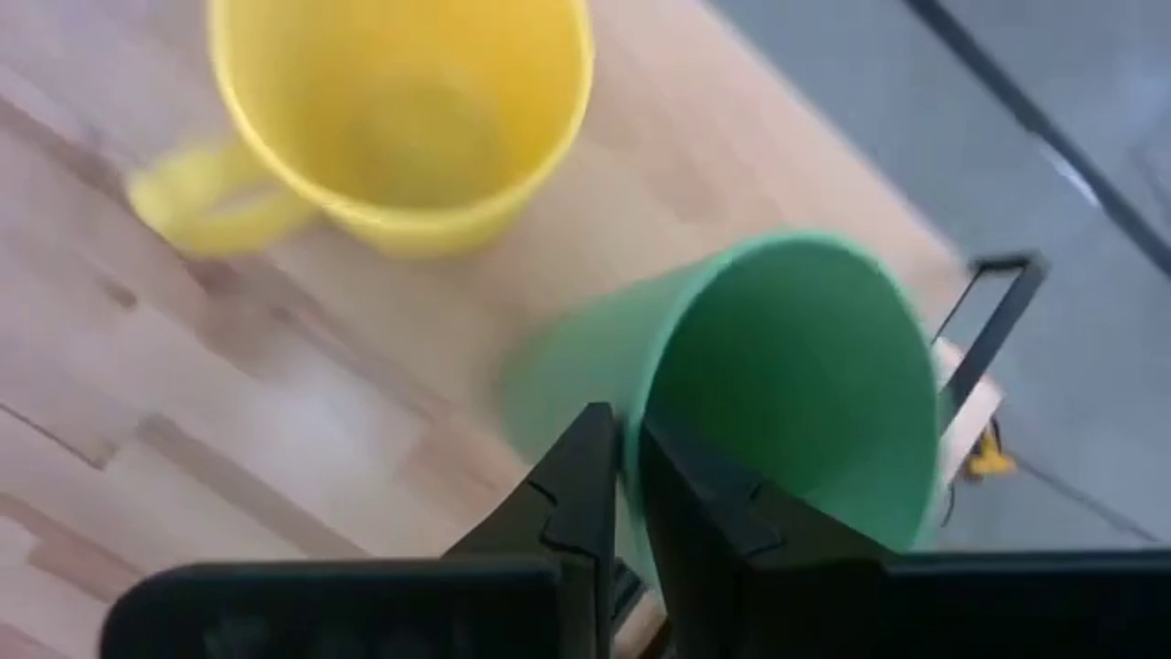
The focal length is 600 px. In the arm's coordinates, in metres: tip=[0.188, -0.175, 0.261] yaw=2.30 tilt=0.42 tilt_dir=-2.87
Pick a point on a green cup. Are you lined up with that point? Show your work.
Green cup: at (838, 423)
Where the gripper would land: (512, 362)
Gap right in the picture: about 0.064 m
Gap up in the picture: about -0.005 m
Picture right, in the arm's axes = (cos(yaw), sin(yaw)) = (cos(2.30), sin(2.30)) = (-0.666, 0.746)
Picture up, in the arm's axes = (-sin(yaw), cos(yaw)) = (-0.746, -0.666)
Move = gap right * picture right + gap up * picture up = 0.064 * (-0.666, 0.746) + (-0.005) * (-0.746, -0.666) = (-0.039, 0.051) m
New position = tip + move = (0.188, -0.175) + (-0.039, 0.051) = (0.149, -0.124) m
Length of the move = sqrt((-0.039)^2 + 0.051^2) = 0.064 m
Lined up (within 0.02 m)? 0.064 >= 0.02, so no
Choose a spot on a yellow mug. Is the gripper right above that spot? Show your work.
Yellow mug: at (405, 101)
Where the gripper would land: (512, 362)
Gap right in the picture: about -0.054 m
Gap up in the picture: about 0.105 m
Picture right, in the arm's axes = (cos(yaw), sin(yaw)) = (cos(2.30), sin(2.30)) = (-0.666, 0.746)
Picture up, in the arm's axes = (-sin(yaw), cos(yaw)) = (-0.746, -0.666)
Move = gap right * picture right + gap up * picture up = -0.054 * (-0.666, 0.746) + 0.105 * (-0.746, -0.666) = (-0.042, -0.110) m
New position = tip + move = (0.188, -0.175) + (-0.042, -0.110) = (0.146, -0.285) m
Length of the move = sqrt((-0.042)^2 + (-0.110)^2) = 0.118 m
Lined up (within 0.02 m)? 0.118 >= 0.02, so no
